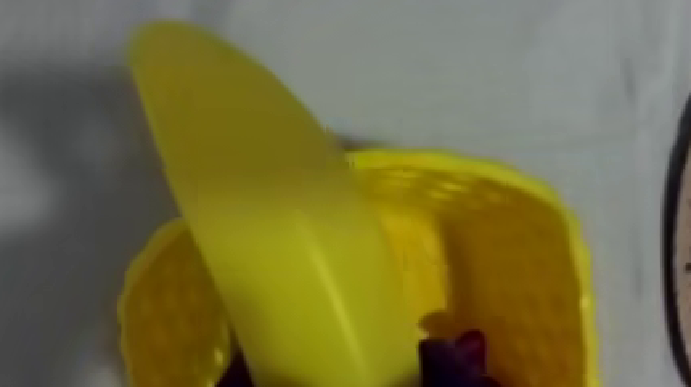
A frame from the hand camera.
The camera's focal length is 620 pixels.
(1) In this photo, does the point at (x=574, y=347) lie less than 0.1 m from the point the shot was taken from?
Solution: no
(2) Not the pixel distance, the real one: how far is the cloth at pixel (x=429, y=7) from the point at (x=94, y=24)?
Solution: ~201 mm
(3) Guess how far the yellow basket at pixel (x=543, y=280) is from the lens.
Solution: ~246 mm
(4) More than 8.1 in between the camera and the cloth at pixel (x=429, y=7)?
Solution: yes
